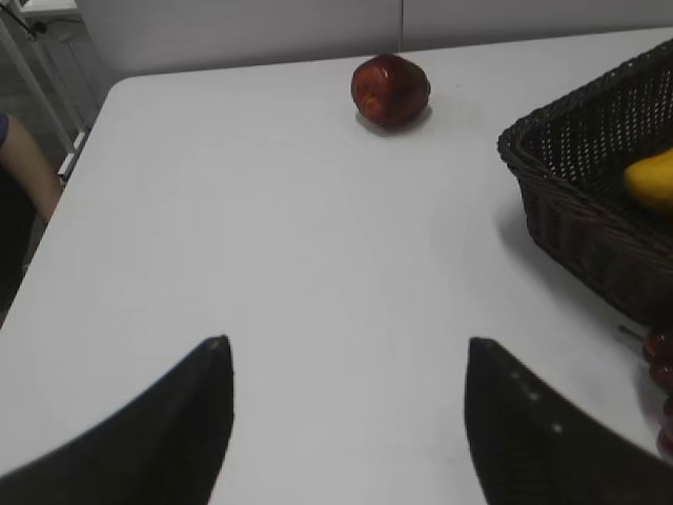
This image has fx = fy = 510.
Fingertips to the basket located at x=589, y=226, what's the distance?
27.4 cm
